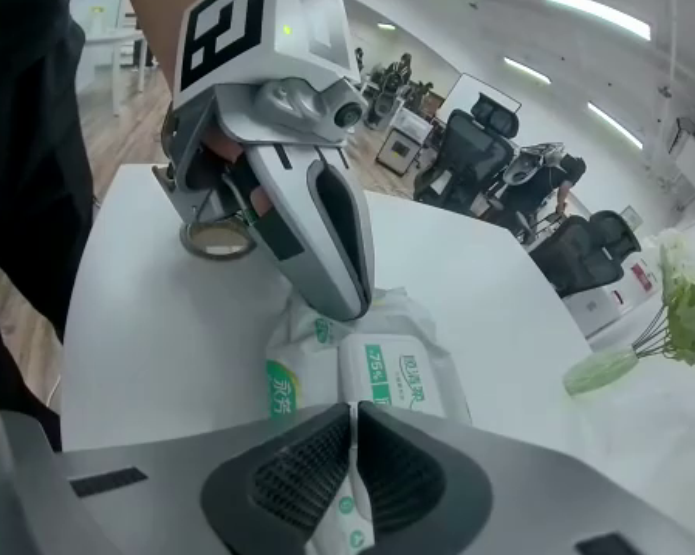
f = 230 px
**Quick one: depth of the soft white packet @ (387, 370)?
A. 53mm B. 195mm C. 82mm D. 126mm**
D

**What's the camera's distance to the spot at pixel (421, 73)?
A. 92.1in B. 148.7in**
B

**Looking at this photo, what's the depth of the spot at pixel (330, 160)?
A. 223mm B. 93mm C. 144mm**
C

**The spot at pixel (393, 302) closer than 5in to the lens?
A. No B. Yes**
A

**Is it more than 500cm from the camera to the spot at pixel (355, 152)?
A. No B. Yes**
A

